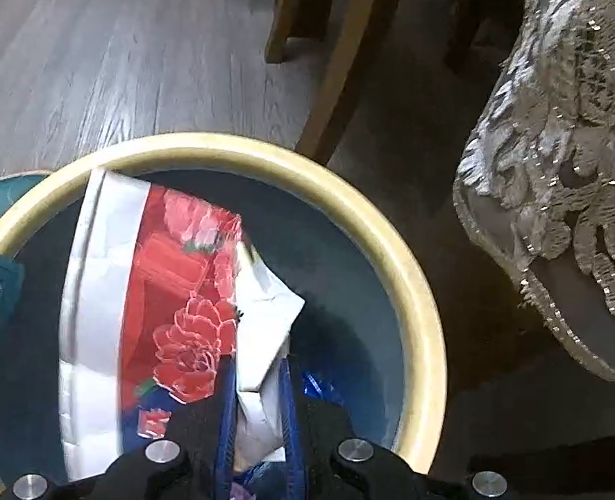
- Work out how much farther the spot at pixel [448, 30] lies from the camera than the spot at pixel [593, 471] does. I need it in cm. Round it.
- The spot at pixel [448, 30] is farther by 64 cm.
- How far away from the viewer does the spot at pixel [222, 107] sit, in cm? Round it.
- Estimated at 63 cm.
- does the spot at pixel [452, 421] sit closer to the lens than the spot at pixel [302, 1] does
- Yes
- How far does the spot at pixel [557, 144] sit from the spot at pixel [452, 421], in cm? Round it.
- It's about 39 cm.
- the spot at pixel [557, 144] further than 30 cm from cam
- No
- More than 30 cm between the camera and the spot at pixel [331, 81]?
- Yes
